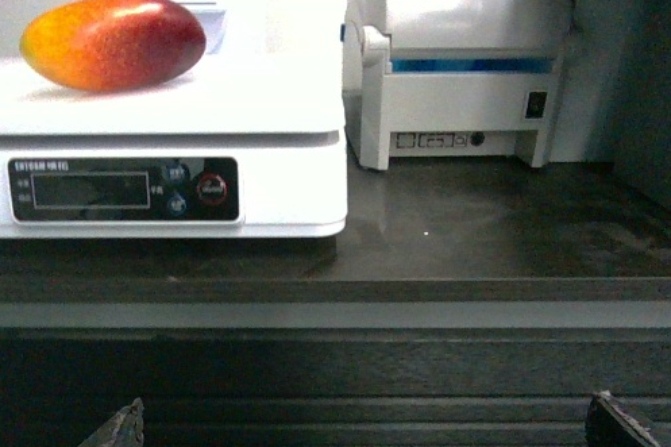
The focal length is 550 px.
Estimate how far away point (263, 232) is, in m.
0.323
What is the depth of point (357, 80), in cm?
48.1
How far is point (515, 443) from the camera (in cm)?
37.0
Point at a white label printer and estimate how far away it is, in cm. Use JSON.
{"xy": [469, 58], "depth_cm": 44.7}
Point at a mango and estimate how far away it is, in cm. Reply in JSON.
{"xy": [114, 42], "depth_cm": 33.8}
